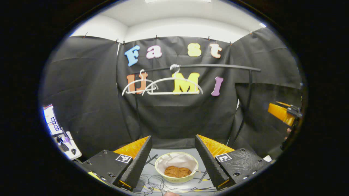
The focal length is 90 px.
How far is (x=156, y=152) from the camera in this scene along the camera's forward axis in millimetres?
1199

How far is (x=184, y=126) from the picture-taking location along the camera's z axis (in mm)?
1179

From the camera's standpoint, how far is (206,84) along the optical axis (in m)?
1.023

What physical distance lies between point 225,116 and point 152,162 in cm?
132.4

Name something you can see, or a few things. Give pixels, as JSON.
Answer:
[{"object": "black rail", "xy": [211, 65]}, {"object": "laundry hamper", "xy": [176, 167]}]

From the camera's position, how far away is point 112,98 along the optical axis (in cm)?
95.1

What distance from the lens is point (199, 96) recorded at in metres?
1.058

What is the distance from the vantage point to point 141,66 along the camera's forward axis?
1039 millimetres

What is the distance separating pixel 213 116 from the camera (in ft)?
3.580

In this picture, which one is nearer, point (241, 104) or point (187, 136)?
point (241, 104)

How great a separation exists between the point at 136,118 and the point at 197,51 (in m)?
1.373

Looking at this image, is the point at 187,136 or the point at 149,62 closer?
the point at 149,62

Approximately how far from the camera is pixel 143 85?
1.068m

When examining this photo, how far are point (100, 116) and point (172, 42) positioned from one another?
142.6 cm

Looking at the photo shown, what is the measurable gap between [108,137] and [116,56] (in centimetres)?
132.6

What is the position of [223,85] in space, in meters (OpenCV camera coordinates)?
(0.625, -0.201, 0.975)

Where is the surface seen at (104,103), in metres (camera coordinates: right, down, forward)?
(-0.880, 0.055, 0.836)
